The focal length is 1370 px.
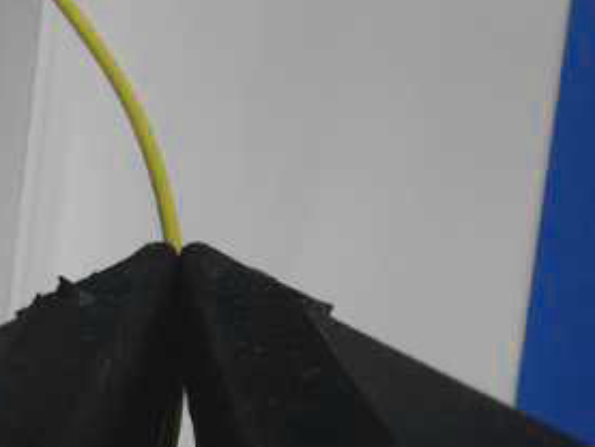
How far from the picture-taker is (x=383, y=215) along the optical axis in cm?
23.8

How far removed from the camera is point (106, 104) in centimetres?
22.9

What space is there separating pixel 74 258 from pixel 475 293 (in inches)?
2.75

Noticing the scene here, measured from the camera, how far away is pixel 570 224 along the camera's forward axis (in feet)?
0.809

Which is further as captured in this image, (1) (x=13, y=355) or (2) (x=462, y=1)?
(2) (x=462, y=1)

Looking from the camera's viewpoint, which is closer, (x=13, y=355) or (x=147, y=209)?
(x=13, y=355)

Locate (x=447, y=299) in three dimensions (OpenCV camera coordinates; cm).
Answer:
(2.6, 1.3, 24.1)

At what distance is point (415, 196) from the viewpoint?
0.783 feet

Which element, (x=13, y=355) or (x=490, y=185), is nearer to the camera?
(x=13, y=355)

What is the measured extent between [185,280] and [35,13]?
0.075 metres

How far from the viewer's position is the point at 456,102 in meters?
0.238

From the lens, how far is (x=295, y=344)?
111 millimetres

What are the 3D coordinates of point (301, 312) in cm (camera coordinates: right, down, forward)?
(0.0, 0.8, 12.4)

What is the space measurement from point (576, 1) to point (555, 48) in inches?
0.40

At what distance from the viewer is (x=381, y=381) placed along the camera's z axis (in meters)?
0.100

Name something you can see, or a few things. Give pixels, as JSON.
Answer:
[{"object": "thin yellow-green solder", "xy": [108, 67]}]

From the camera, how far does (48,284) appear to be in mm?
229
